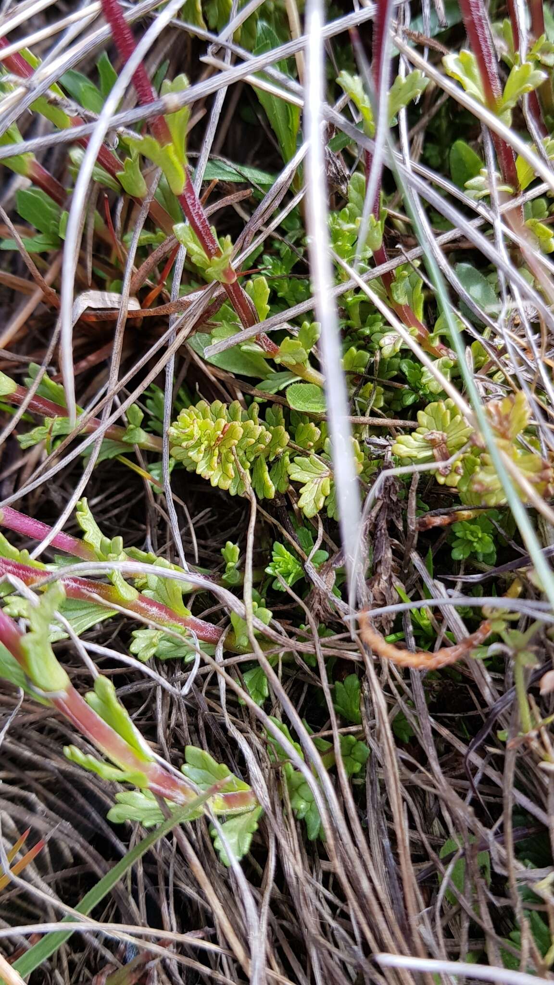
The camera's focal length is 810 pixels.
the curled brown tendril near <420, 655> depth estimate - 12 cm
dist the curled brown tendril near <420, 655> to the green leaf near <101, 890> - 6 cm
